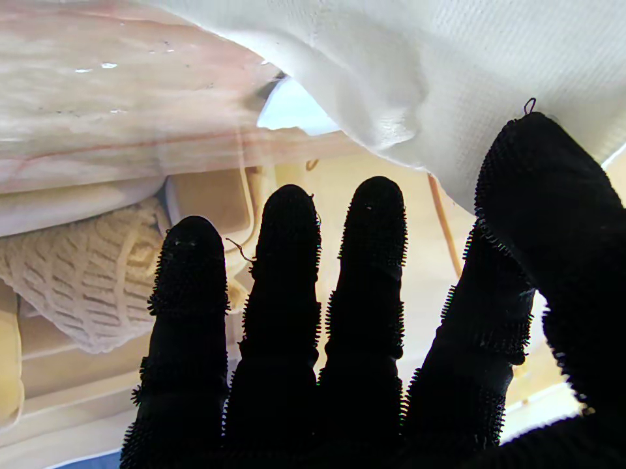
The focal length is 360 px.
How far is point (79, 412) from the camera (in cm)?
37.0
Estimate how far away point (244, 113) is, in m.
0.199
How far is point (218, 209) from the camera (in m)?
0.469
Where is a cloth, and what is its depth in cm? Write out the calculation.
Location: (78, 266)
Endpoints: (52, 227), (82, 349)
Apparent span = √((82 − 52)² + (349 − 227)²) = 126 px
Real span ≈ 15.1 cm
Depth = focal length × real span / apparent span = 360 × 15.1 / 126 = 43.1 cm
